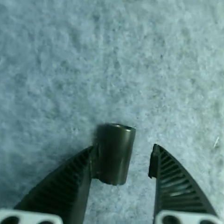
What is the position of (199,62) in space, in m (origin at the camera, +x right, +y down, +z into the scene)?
(0.061, -0.035, 0.147)

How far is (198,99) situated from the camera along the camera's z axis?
15.0 centimetres

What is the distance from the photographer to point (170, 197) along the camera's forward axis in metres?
0.084

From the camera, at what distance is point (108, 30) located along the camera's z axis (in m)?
0.126

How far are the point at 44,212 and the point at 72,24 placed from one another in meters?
0.096

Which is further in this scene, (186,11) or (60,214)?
(186,11)

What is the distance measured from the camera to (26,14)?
0.113 m

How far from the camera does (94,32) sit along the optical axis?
0.124 m

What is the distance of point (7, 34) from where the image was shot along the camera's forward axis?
0.365ft

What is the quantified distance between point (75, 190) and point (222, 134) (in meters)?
0.124

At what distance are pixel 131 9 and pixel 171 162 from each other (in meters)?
0.093

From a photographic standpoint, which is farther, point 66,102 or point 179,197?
point 66,102

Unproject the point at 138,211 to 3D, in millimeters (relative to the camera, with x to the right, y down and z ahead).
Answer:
(19, 69, 146)

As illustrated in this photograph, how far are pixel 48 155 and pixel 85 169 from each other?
0.034 m

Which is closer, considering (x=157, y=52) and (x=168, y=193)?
(x=168, y=193)

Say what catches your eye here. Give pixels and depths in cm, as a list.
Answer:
- short black sleeve (115, 152): 11.7 cm

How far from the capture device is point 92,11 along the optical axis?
122 mm

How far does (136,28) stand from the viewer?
131 mm
